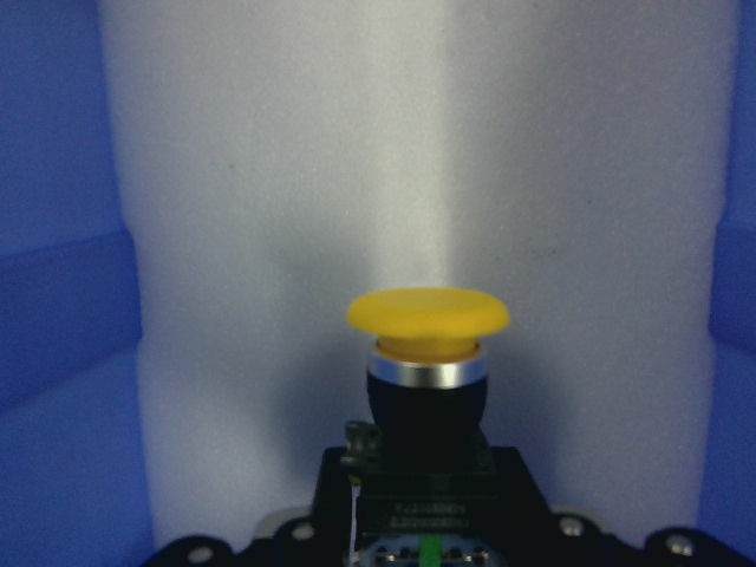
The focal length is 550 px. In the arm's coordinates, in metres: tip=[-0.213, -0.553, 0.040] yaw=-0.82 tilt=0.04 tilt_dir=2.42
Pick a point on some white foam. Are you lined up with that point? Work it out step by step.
White foam: at (319, 154)
Spot straight below the gripper: (420, 481)
Offset right in the picture ≈ -0.028 m
Offset up in the picture ≈ 0.096 m
Picture right, in the arm's axes = (cos(yaw), sin(yaw)) = (cos(-0.82), sin(-0.82)) = (0.682, -0.731)
Picture up, in the arm's axes = (-sin(yaw), cos(yaw)) = (0.731, 0.682)
Move = offset right × picture right + offset up × picture up = -0.028 × (0.682, -0.731) + 0.096 × (0.731, 0.682) = (0.051, 0.086) m
Goal = tip + move = (-0.213, -0.553) + (0.051, 0.086) = (-0.162, -0.467) m
Distance to move = √(0.051² + 0.086²) = 0.100 m
Lined up (within 0.02 m)? 0.100 ≥ 0.02, so no
